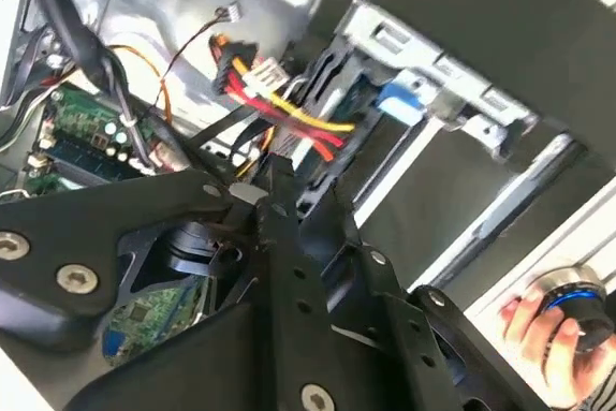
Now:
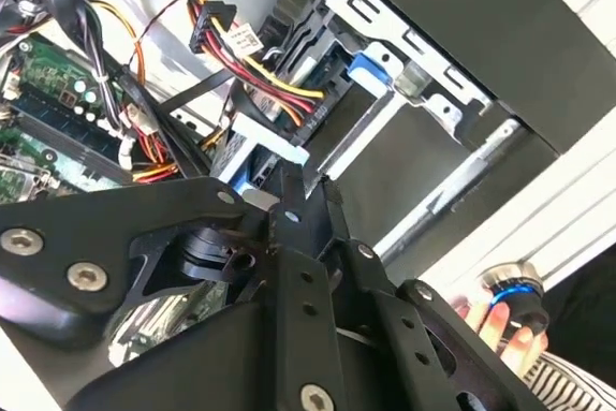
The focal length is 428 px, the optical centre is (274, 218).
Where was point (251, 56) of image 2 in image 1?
[276, 92]
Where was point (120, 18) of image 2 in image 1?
[144, 58]
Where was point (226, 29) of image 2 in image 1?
[249, 68]
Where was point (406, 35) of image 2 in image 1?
[437, 62]
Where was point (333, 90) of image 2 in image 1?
[363, 122]
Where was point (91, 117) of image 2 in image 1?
[123, 157]
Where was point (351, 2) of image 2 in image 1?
[375, 36]
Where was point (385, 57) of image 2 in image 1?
[416, 84]
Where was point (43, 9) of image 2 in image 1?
[70, 59]
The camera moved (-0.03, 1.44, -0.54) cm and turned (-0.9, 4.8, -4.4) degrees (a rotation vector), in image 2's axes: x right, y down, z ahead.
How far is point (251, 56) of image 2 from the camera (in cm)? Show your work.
Same point in image 1: (276, 92)
Lens distortion: small
With the camera's turn undone = (276, 92) rotated by (0.9, -4.8, 4.4) degrees = (250, 84)
Disparity in y = 84 − 56 = 28 px
Pixels from centre = 84 − 218 = -134 px
Depth = (focal length × move down − pixels from centre × move ahead) / disparity = (428 × 1.44 − (-134) × (-0.54)) / 28 = (616.32 − 72.36) / 28 = 543.96 / 28 = 19.4 cm
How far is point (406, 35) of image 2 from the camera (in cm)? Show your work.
Same point in image 1: (437, 62)
Lens distortion: small
With the camera's turn undone = (437, 62) rotated by (0.9, -4.8, 4.4) degrees = (409, 70)
Disparity in y = 70 − 35 = 35 px
Pixels from centre = 70 − 218 = -148 px
Depth = (focal length × move down − pixels from centre × move ahead) / disparity = (428 × 1.44 − (-148) × (-0.54)) / 35 = (616.32 − 79.92) / 35 = 536.4 / 35 = 15.3 cm
